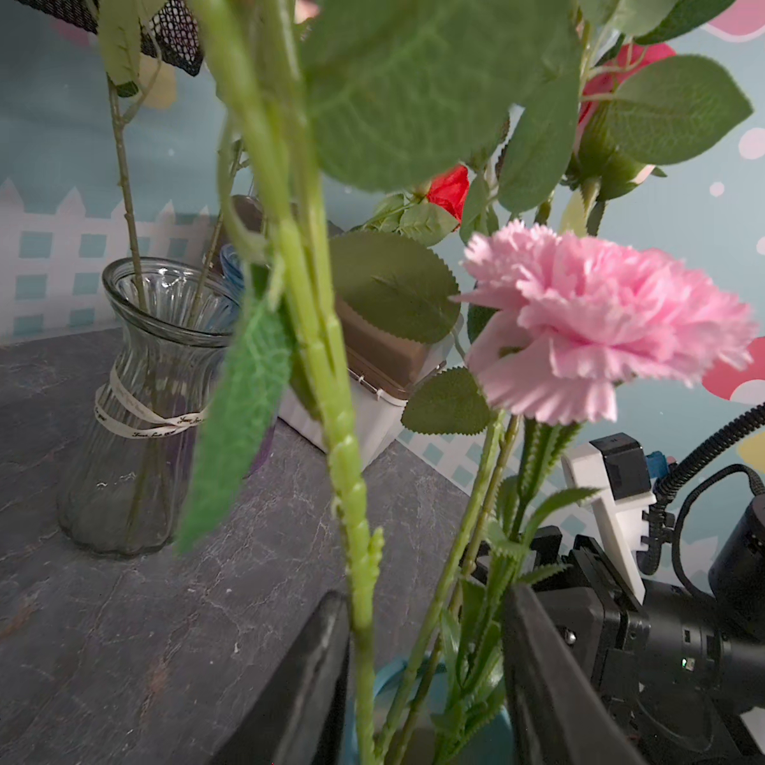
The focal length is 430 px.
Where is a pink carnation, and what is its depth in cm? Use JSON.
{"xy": [605, 314], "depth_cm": 8.5}
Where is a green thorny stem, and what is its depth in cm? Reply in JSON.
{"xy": [470, 524], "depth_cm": 15.5}
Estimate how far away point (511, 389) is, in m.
0.10
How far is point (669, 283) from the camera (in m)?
0.09
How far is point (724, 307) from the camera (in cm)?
8.9
